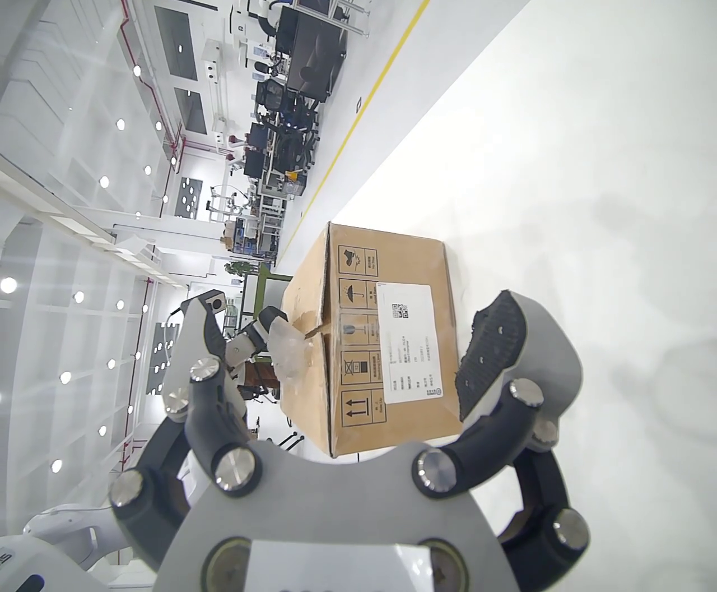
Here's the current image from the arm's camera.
<question>Quick one: depth of the surface at (x=164, y=235) in mm?</question>
<answer>That's 5319mm.</answer>
<question>Determine whether the box at (x=391, y=343) is positioned at a distance of less than 700mm from the camera.</question>
<answer>Yes.</answer>
<question>Farther one, the surface at (x=442, y=72) or the surface at (x=88, y=200)?</question>
<answer>It's the surface at (x=88, y=200).</answer>
<question>In this image, which is closer: the surface at (x=532, y=98) or the surface at (x=426, y=30)?</question>
<answer>Should be the surface at (x=532, y=98).</answer>
<question>What is the true 3D distance from the surface at (x=502, y=406) to the surface at (x=426, y=30) in mm?</question>
<answer>~2328mm</answer>
<question>Tell me how far it is between the box at (x=391, y=343) and the surface at (x=442, y=72). Answer in mm.</question>
<answer>Straight line: 1735mm.</answer>
<question>Depth estimate for the surface at (x=502, y=406), please. Answer in mm.</question>
<answer>Its depth is about 66mm.</answer>
